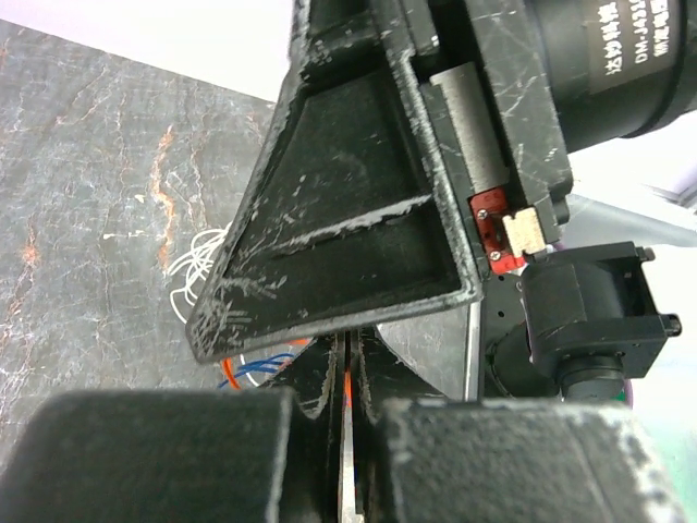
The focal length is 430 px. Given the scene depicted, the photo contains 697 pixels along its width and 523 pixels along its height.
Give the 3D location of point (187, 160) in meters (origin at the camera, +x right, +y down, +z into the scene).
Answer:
(-0.166, -0.101, 0.422)

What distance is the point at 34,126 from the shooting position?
40.6cm

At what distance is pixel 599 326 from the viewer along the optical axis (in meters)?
0.24

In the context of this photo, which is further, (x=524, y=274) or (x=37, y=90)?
(x=37, y=90)

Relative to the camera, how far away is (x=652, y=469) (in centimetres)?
3.0

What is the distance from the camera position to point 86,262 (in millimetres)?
344

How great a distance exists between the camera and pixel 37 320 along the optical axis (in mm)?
312

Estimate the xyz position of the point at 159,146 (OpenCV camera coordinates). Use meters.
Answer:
(-0.196, -0.116, 0.425)

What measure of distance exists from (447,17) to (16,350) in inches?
13.81

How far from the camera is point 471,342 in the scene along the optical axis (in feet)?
1.23

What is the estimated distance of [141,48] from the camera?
0.50 meters

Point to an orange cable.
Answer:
(349, 384)

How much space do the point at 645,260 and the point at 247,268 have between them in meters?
0.24

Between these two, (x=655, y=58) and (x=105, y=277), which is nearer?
(x=655, y=58)

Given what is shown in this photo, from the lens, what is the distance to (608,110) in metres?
0.10

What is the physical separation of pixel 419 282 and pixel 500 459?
0.07 m

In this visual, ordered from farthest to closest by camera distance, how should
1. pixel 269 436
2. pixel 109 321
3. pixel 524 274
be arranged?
pixel 109 321 > pixel 524 274 > pixel 269 436

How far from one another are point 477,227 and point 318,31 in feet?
0.18
